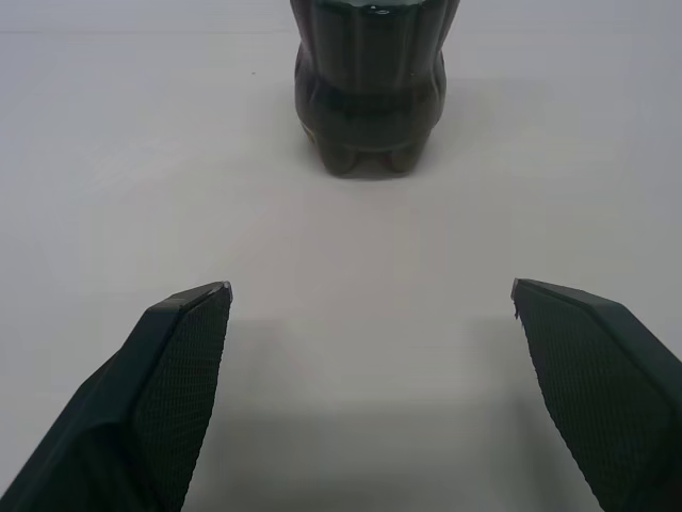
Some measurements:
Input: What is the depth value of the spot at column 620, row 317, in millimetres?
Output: Its depth is about 72 millimetres.
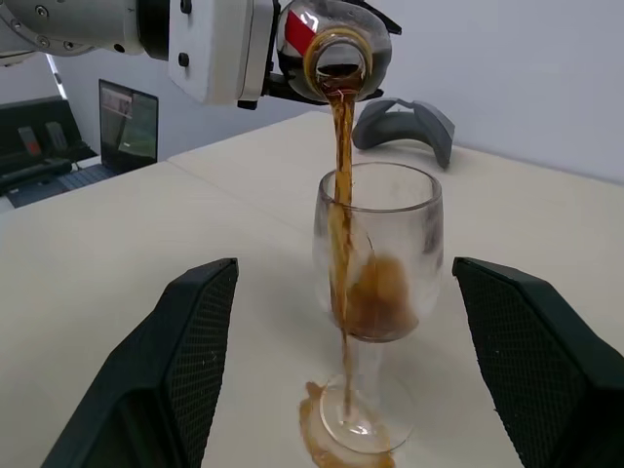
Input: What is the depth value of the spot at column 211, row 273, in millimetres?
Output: Its depth is about 85 millimetres.
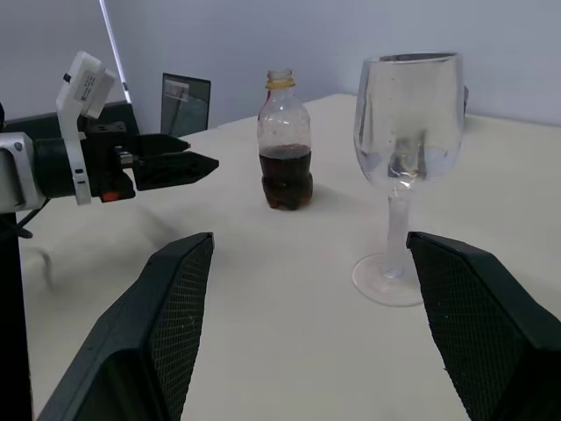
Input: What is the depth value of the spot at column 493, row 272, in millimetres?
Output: Its depth is about 71 millimetres.
